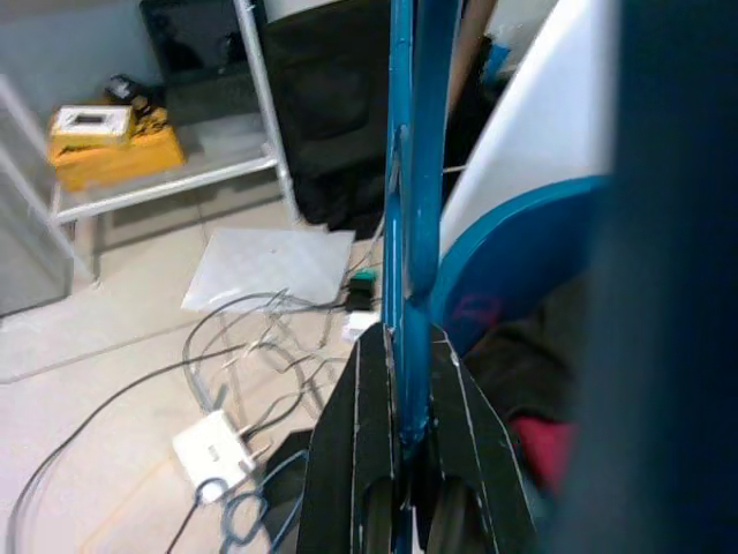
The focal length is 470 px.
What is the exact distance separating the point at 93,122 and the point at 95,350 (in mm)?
474

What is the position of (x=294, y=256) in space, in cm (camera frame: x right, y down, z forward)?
(-18.8, -5.8, 111.7)

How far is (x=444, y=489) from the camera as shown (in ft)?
0.22

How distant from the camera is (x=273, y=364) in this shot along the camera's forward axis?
95.6 centimetres

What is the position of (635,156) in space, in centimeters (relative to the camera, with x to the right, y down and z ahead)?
(3.8, -1.8, 6.7)

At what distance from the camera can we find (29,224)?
38.61 inches

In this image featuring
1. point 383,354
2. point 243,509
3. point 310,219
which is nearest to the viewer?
point 383,354

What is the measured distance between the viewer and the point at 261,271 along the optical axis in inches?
43.15

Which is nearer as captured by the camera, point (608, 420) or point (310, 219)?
point (608, 420)

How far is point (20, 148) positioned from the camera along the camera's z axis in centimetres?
102.3

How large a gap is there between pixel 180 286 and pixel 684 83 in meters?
1.13

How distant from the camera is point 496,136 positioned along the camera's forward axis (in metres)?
0.39

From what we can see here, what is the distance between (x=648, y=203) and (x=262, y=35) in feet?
3.32

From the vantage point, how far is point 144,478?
841mm

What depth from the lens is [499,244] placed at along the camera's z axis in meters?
0.31

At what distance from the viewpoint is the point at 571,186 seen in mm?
305

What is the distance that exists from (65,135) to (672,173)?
1.13m

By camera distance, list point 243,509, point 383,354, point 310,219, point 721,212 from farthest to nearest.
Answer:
point 310,219 > point 243,509 > point 383,354 > point 721,212

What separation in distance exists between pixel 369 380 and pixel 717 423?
0.163 ft

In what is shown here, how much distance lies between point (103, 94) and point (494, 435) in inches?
50.67

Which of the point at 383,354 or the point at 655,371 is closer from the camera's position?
the point at 655,371

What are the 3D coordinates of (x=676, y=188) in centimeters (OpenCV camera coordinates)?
(4.0, -1.2, 6.2)

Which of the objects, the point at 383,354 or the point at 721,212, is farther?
the point at 383,354
